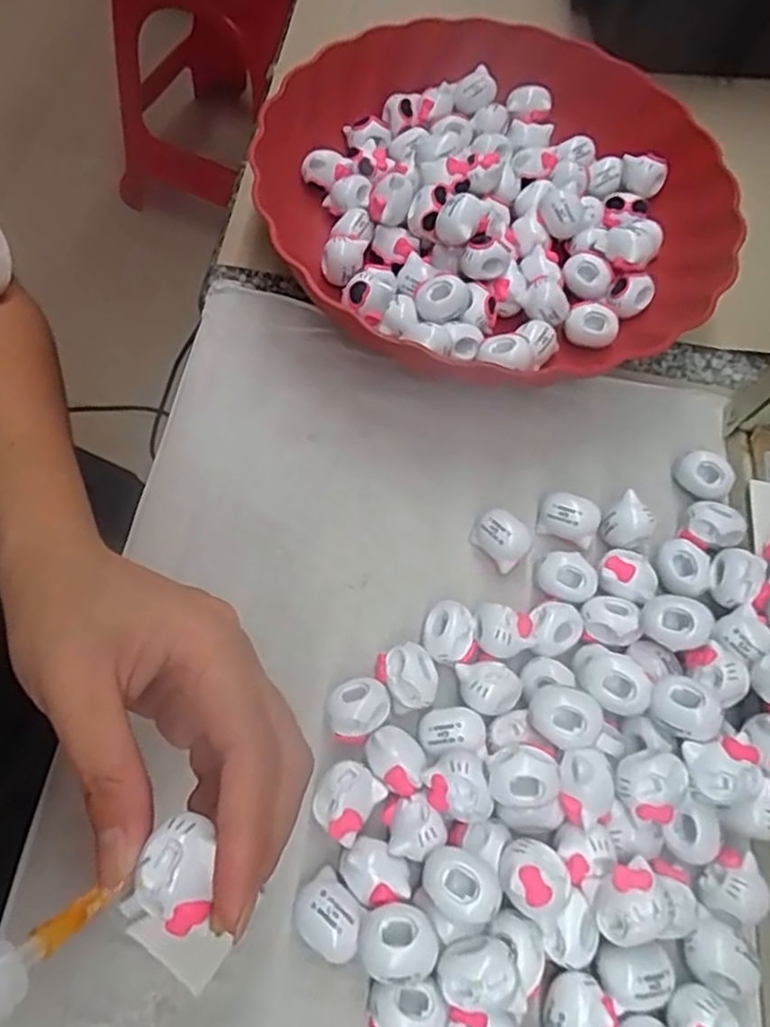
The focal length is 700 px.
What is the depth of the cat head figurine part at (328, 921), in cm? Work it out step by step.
Edges: (303, 886), (355, 955)
True size ~ 3.0 cm
Size in pixels = sqrt((355 - 303)**2 + (955 - 886)**2) = 86 px
Distance = focal length * true size / size in pixels = 700 * 3.0 / 86 = 24.4 cm
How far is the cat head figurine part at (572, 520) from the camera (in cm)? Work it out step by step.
Edges: (539, 507), (598, 529)
True size ~ 2.9 cm
Size in pixels = sqrt((598 - 539)**2 + (529 - 507)**2) = 63 px
Distance = focal length * true size / size in pixels = 700 * 2.9 / 63 = 32.2 cm
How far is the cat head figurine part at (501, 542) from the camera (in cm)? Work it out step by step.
Edges: (480, 516), (522, 560)
True size ~ 2.7 cm
Size in pixels = sqrt((522 - 480)**2 + (560 - 516)**2) = 61 px
Distance = focal length * true size / size in pixels = 700 * 2.7 / 61 = 31.0 cm
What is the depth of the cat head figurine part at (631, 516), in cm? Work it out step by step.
Edges: (645, 505), (606, 546)
True size ~ 2.5 cm
Size in pixels = sqrt((645 - 606)**2 + (546 - 505)**2) = 57 px
Distance = focal length * true size / size in pixels = 700 * 2.5 / 57 = 30.7 cm
